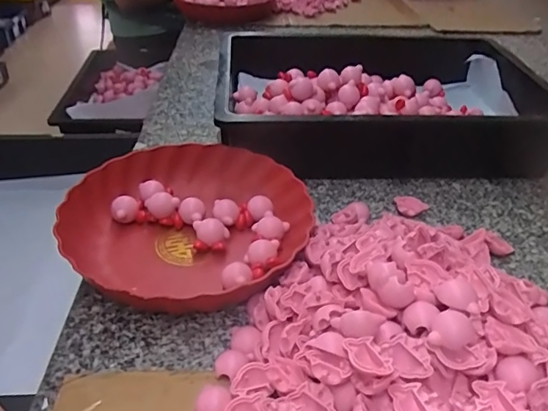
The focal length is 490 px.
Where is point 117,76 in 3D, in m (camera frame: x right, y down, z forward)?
(-0.403, -0.331, 1.258)

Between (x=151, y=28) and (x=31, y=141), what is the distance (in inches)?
24.96

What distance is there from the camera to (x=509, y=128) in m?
0.581

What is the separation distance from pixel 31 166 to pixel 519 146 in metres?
0.835

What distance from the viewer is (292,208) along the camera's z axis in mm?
522

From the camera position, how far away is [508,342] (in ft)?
1.098

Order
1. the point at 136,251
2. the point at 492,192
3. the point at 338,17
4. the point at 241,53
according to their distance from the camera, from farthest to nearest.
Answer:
the point at 338,17, the point at 241,53, the point at 492,192, the point at 136,251

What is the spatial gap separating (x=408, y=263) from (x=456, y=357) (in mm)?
84

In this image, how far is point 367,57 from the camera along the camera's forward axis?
831 millimetres

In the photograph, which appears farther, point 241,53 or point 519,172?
point 241,53

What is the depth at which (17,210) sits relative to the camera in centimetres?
97.4

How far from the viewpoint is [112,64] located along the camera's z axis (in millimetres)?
1250

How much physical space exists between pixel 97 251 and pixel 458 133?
429 millimetres

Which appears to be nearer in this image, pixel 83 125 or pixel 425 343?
pixel 425 343

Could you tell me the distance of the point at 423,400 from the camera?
0.320 meters

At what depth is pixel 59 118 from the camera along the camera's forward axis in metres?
1.008

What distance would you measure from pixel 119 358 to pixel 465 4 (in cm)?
125.0

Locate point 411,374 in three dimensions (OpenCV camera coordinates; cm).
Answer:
(9.3, 11.4, 33.2)

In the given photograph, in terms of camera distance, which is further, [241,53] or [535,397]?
[241,53]

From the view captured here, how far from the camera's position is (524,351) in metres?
0.333

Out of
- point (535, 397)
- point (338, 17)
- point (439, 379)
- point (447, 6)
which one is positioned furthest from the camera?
point (447, 6)

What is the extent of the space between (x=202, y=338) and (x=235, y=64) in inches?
18.47

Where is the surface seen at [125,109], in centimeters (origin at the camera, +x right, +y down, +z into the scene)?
(-29.8, -19.1, 97.9)
